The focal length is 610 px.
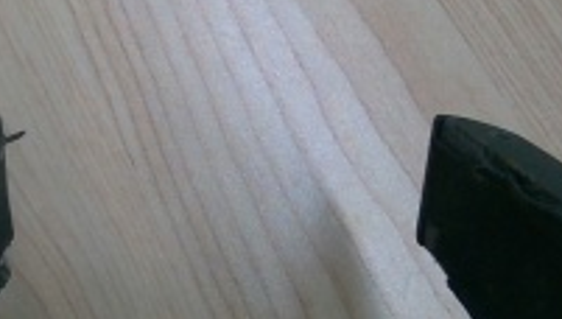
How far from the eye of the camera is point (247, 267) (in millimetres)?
139

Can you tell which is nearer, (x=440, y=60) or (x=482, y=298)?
(x=482, y=298)

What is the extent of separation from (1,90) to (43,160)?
21 mm

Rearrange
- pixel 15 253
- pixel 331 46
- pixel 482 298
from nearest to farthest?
pixel 482 298, pixel 15 253, pixel 331 46

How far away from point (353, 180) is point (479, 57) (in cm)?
4.5

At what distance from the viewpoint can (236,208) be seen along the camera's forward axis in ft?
0.465

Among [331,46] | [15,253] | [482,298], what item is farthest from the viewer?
[331,46]

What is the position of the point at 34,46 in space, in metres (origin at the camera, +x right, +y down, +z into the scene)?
(-0.062, -0.028, 0.144)

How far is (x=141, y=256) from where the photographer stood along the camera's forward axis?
0.448 ft

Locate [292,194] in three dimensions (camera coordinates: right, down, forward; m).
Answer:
(0.002, 0.008, 0.144)

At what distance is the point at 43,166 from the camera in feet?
0.453

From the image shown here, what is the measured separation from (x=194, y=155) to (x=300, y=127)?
0.026 m

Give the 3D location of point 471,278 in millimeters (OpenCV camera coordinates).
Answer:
(26, 16, 93)

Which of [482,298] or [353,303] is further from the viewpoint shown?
[353,303]

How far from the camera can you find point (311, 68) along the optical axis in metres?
0.152

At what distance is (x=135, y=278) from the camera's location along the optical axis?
0.135m

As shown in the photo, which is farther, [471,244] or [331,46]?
[331,46]

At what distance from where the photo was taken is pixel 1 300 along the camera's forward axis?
130 mm

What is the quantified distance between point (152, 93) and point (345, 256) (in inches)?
2.31

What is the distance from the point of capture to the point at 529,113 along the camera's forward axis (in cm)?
15.6

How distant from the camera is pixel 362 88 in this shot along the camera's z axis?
15.2 centimetres
